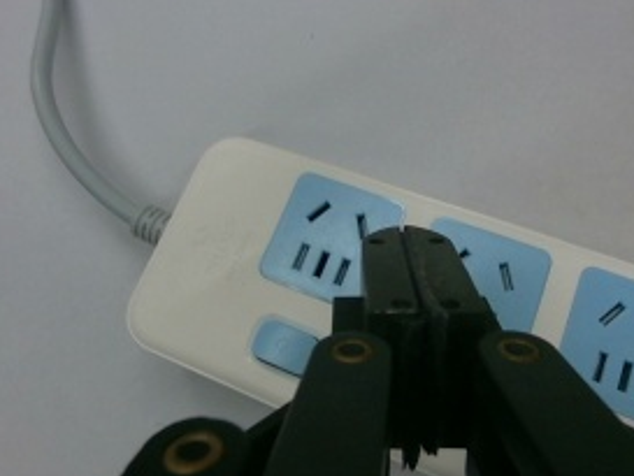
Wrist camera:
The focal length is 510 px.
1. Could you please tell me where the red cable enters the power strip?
The cable is grey, entering at the left end.
2. Please determine whether the blue switch at (284, 342) is closer to the camera than the surface at (133, 381). Write 1 for yes and 0 for no.
1
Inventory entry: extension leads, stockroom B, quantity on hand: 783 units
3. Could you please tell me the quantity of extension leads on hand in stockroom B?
783 units
4. Which one is more distant from the lens: the surface at (247, 449) or the strip at (221, 261)? Reply in plain English.
The more distant is the strip at (221, 261).
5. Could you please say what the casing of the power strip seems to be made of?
It seems to be plastic.
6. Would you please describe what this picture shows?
A black robotic gripper is held over a white power strip with light blue socket panels, a blue switch and a grey cable, resting on a pale surface.
